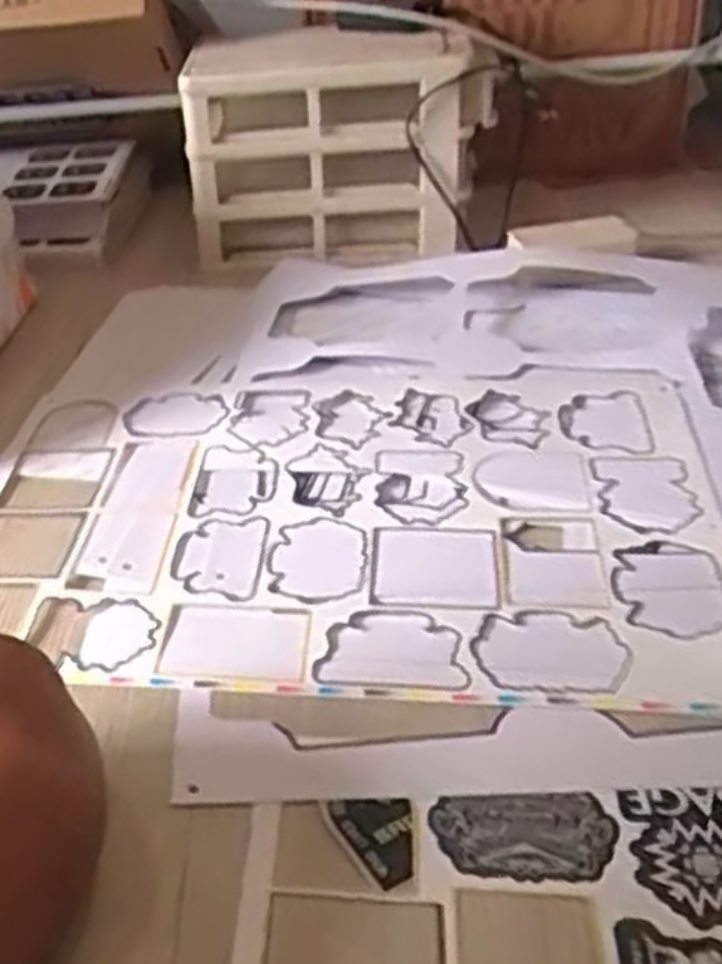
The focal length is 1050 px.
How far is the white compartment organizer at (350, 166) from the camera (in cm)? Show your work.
Endpoints: (183, 120), (497, 120)
Real span ≈ 30.8 cm
Span in the image = 497 - 183 = 314 px
Depth = focal length × real span / span in the image = 1050 × 30.8 / 314 = 103.0 cm
